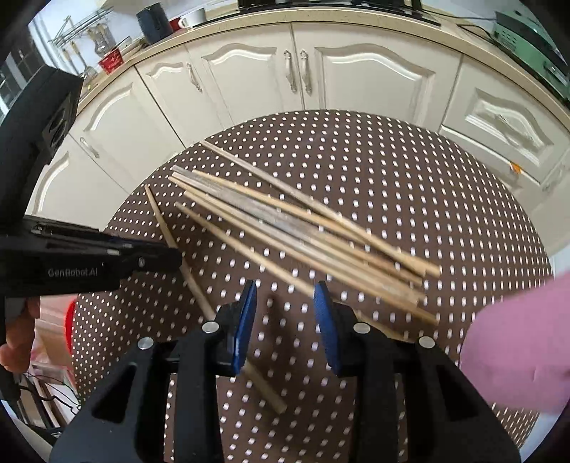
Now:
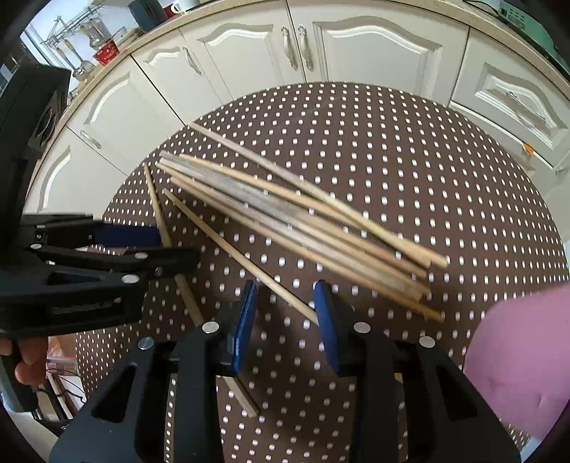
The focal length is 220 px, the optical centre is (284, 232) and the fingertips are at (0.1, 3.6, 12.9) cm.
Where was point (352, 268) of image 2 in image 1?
[358, 278]
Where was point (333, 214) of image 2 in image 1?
[340, 230]
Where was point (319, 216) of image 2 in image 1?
[327, 232]
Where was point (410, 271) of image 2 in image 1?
[408, 280]
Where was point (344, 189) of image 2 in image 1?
[349, 209]
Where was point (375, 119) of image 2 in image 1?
[375, 147]
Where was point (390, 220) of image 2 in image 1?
[390, 236]
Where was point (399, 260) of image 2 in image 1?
[398, 270]
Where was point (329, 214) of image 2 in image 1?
[336, 230]
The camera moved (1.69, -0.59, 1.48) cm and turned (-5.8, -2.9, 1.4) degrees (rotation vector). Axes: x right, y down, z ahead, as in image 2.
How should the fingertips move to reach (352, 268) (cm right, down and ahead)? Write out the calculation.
Match in image 1: (358, 278)
Lens distortion: too large to triangulate
Depth by eye ≈ 12.3 cm
Right of the camera ≈ 4.0 cm
Down from the camera ≈ 2.1 cm
From the fingertips = (right, down, depth) - fingertips = (4.0, 2.1, 12.3) - (0.1, 3.6, 12.9) = (3.9, -1.5, -0.6) cm
Would closing now pinch that exact spot? maybe
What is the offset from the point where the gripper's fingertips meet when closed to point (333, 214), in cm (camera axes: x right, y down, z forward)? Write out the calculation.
Match in image 1: (340, 230)
Lens distortion: small
Without the rotation = (340, 230) rotated by (5.8, 2.9, -1.4) degrees = (352, 206)
Parallax in x = 352 - 333 = 19 px
Pixels from centre = 352 - 284 = 68 px
Depth = (focal length × move right - pixels from centre × move ahead) / parallax = (220 × 1.69 - 68 × 1.48) / 19 = (371.8 - 100.64) / 19 = 271.16 / 19 = 14.3 cm
Right of the camera = (x - centre x) × depth / focal length = (333 - 284) × 14.3 / 220 = 3.2 cm
Down from the camera = (y - centre y) × depth / focal length = (214 - 232) × 14.3 / 220 = -1.2 cm
From the fingertips = (right, down, depth) - fingertips = (3.2, -1.2, 14.3) - (0.1, 3.6, 12.9) = (3.1, -4.8, 1.4) cm
Would closing now pinch that exact spot? no
